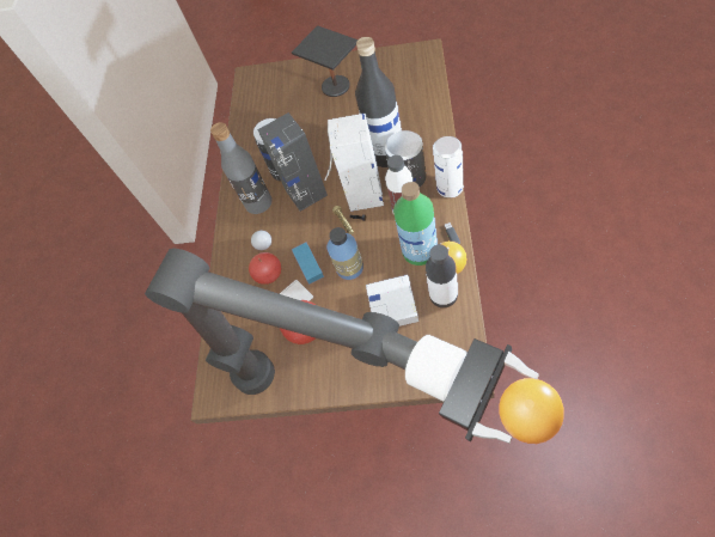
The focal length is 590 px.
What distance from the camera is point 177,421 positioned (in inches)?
79.64

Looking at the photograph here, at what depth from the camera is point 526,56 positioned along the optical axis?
2.559 m

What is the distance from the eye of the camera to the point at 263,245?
3.845 ft

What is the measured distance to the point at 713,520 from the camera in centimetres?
161.0

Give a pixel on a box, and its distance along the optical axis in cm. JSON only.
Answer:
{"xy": [393, 299], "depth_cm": 106.4}

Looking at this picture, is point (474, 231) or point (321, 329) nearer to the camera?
point (321, 329)

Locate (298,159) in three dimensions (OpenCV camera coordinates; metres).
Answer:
(-0.112, -0.206, 1.111)

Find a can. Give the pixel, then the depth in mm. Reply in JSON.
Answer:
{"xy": [410, 153], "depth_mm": 1114}

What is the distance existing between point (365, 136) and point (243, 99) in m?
0.518

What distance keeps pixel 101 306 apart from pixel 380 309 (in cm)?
160.4

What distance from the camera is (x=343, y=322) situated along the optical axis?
0.814 meters

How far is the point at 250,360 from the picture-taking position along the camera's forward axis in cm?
99.0

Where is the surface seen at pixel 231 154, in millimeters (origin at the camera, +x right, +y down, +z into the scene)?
(-235, -212, 1101)

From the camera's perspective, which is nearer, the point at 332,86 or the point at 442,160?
the point at 442,160

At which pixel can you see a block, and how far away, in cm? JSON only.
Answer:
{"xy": [307, 263], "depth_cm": 114.5}

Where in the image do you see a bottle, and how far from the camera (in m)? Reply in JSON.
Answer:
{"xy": [344, 254], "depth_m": 1.056}

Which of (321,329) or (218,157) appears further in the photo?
(218,157)

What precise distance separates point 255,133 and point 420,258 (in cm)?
41.5

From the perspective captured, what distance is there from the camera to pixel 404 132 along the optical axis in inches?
44.98

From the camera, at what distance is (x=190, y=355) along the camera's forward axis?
213.2cm

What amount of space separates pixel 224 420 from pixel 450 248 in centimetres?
50.2
